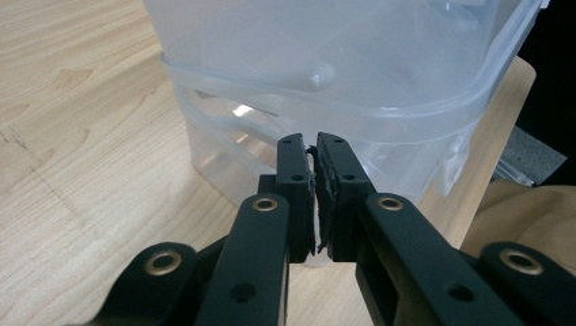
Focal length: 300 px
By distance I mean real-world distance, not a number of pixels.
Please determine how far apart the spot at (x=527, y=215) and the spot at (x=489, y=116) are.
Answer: 5.8 inches
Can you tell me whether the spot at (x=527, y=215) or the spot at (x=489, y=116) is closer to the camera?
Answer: the spot at (x=527, y=215)
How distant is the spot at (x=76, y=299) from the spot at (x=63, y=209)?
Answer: 2.9 inches
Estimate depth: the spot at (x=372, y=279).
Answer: 3.0 inches
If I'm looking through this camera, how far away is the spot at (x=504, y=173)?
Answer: 49.2 inches
